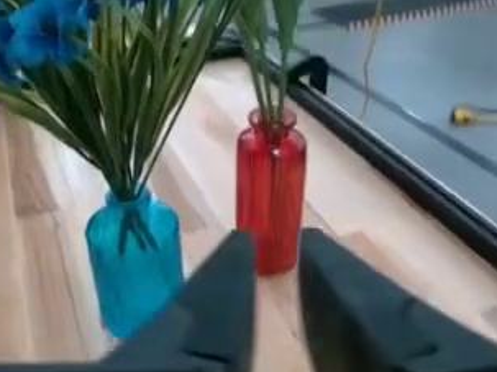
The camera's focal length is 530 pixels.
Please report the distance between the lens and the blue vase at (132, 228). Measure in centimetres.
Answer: 34.6 centimeters
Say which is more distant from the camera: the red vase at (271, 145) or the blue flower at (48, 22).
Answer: The red vase
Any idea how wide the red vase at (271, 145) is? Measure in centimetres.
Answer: 5.1 centimeters
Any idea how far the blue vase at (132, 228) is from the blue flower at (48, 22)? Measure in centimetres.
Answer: 15.7 centimeters
